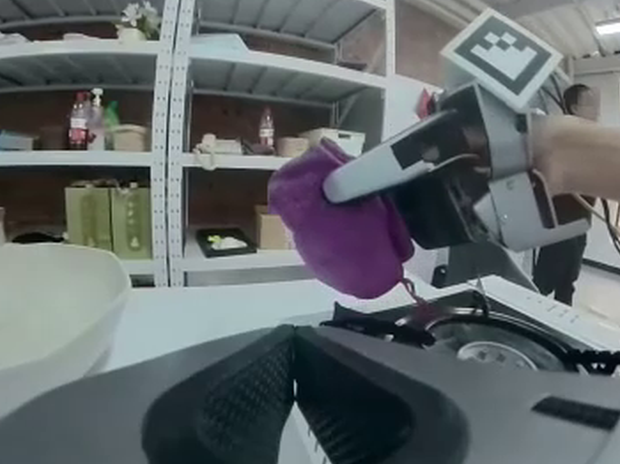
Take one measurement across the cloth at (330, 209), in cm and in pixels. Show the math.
True span ≈ 12.9 cm
Edge pixels: (295, 160), (388, 289)
Span in the image = √((388 − 295)² + (289 − 160)²) = 159 px
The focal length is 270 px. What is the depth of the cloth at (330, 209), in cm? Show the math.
Depth = focal length × true span ÷ span in the image = 270 × 12.9 ÷ 159 = 21.9 cm
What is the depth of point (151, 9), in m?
0.885
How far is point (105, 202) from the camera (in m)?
0.917
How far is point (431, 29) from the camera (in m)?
2.090
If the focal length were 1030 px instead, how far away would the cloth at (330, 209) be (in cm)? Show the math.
Depth = focal length × true span ÷ span in the image = 1030 × 12.9 ÷ 159 = 83.6 cm
